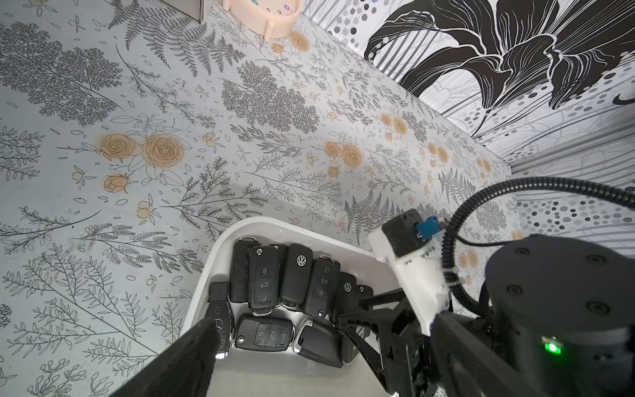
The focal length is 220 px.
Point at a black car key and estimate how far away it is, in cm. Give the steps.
Location: (263, 334)
Endpoints: (236, 330), (293, 338)
Size in pixels = √((293 - 236)² + (338 - 330)²) = 58 px
True size ≈ 6.7 cm
Distance = focal length × true size / size in pixels = 220 × 6.7 / 58 = 25.4 cm
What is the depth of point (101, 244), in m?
0.217
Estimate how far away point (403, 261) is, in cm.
19.2
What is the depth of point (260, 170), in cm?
31.6
